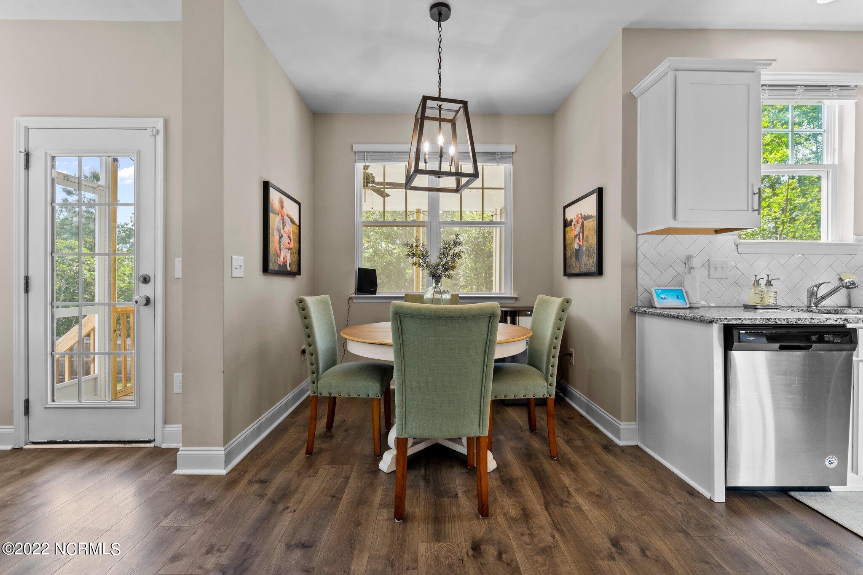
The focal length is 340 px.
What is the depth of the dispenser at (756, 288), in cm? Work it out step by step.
Edge pixels: (756, 274), (754, 305)
Real size ≈ 18.9 cm
Apparent size = √((756 − 754)² + (305 − 274)²) = 31 px
Depth = focal length × real size ÷ apparent size = 340 × 18.9 ÷ 31 = 207.3 cm
